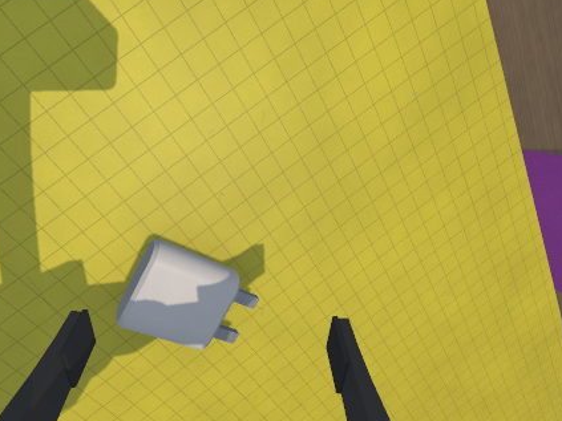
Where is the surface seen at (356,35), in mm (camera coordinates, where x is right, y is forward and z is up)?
(34, 186, 80)

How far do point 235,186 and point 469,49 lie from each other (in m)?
0.141

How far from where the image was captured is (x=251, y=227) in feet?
0.629

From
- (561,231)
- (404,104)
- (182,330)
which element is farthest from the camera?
(561,231)

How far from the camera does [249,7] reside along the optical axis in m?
0.165

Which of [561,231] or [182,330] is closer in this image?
[182,330]

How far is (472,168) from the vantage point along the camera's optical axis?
23.6 centimetres

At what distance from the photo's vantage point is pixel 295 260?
20.7 centimetres

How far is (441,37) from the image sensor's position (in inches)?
8.04

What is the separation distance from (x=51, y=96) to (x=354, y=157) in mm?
141

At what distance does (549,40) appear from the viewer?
4.704ft

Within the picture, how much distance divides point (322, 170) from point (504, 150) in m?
0.120

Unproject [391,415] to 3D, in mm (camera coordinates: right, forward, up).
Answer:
(80, 275, -151)

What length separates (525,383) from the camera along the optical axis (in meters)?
0.326

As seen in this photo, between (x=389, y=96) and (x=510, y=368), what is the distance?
25.2cm

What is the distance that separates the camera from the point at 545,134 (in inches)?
61.30
